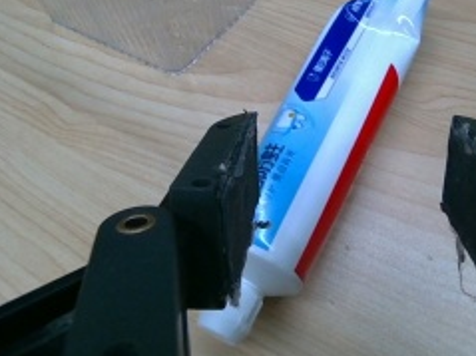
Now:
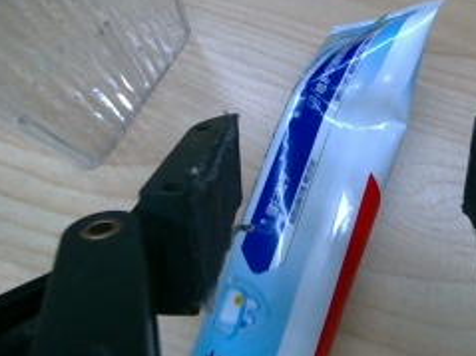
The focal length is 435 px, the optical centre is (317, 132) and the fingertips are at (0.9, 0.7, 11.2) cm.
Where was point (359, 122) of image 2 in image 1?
[385, 29]
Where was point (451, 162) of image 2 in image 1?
[456, 84]
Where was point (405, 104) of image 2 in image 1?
[417, 26]
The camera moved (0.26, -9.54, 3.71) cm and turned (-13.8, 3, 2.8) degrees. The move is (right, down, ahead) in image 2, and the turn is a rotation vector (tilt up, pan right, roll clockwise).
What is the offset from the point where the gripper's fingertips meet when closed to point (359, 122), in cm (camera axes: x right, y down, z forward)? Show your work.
Same point in image 1: (385, 29)
Lens distortion: small
With the camera's turn undone = (385, 29) rotated by (13.8, -3, -2.8) degrees = (359, -93)
Parallax in y = -93 - 122 = -215 px
Pixels from centre = -93 - 132 = -225 px
Depth = (focal length * move down - pixels from centre * move ahead) / parallax = (435 * (-9.54) - (-225) * 3.71) / (-215) = (-4149.9 - (-834.75)) / (-215) = -3315.15 / (-215) = 15.4 cm
Right of the camera = (x - centre x) * depth / focal length = (359 - 317) * 15.4 / 435 = 1.5 cm
Down from the camera = (y - centre y) * depth / focal length = (122 - 132) * 15.4 / 435 = -0.4 cm
From the fingertips = (right, down, depth) - fingertips = (1.5, -0.4, 15.4) - (0.9, 0.7, 11.2) = (0.6, -1.1, 4.2) cm
Would the fingertips close on that exact spot? no
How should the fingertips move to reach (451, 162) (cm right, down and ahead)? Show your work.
Same point in image 1: (456, 84)
Lens distortion: small
With the camera's turn undone = (456, 84) rotated by (13.8, -3, -2.8) degrees = (433, -32)
Parallax in y = -32 - 162 = -194 px
Pixels from centre = -32 - 132 = -164 px
Depth = (focal length * move down - pixels from centre * move ahead) / parallax = (435 * (-9.54) - (-164) * 3.71) / (-194) = (-4149.9 - (-608.44)) / (-194) = -3541.46 / (-194) = 18.3 cm
Right of the camera = (x - centre x) * depth / focal length = (451 - 317) * 18.3 / 435 = 5.6 cm
Down from the camera = (y - centre y) * depth / focal length = (162 - 132) * 18.3 / 435 = 1.3 cm
From the fingertips = (right, down, depth) - fingertips = (5.6, 1.3, 18.3) - (0.9, 0.7, 11.2) = (4.7, 0.6, 7.1) cm
Would the fingertips close on that exact spot? no
